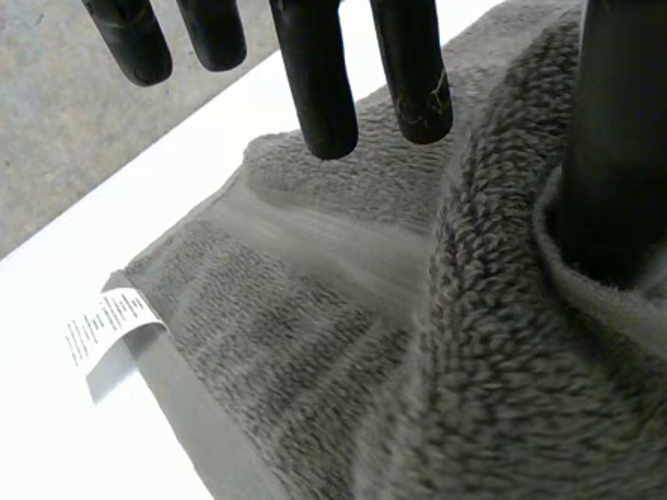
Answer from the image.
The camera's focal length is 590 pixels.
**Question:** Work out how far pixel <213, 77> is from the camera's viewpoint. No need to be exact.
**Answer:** Pixel <213, 77> sits 25 inches from the camera.

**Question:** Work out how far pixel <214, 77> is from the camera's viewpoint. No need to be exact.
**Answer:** Pixel <214, 77> sits 25 inches from the camera.

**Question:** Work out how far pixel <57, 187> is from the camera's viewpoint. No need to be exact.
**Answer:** Pixel <57, 187> sits 25 inches from the camera.

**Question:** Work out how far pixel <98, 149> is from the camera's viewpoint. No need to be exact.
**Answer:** Pixel <98, 149> sits 25 inches from the camera.

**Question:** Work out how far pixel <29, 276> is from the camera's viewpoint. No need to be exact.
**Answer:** Pixel <29, 276> sits 21 inches from the camera.

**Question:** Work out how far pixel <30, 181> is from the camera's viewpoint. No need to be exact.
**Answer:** Pixel <30, 181> sits 24 inches from the camera.

